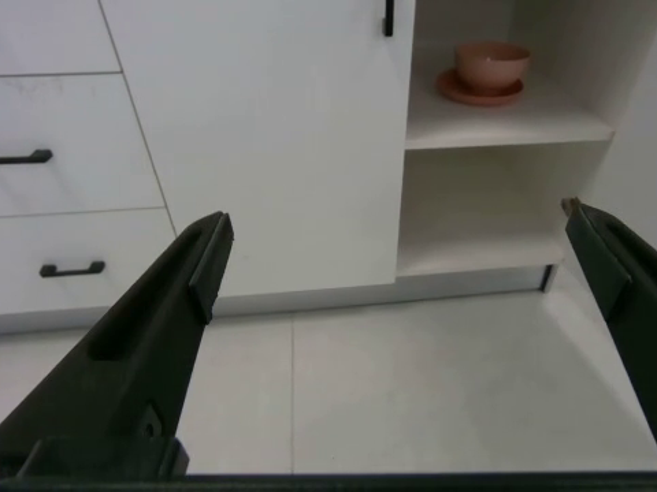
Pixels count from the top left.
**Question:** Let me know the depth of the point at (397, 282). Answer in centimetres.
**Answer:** 95.9 cm

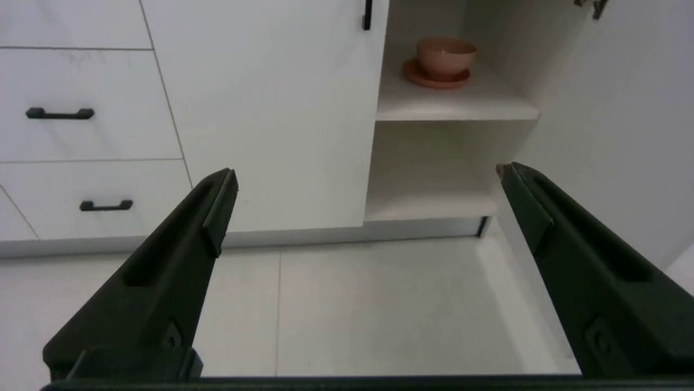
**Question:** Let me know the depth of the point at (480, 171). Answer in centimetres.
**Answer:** 102.7 cm

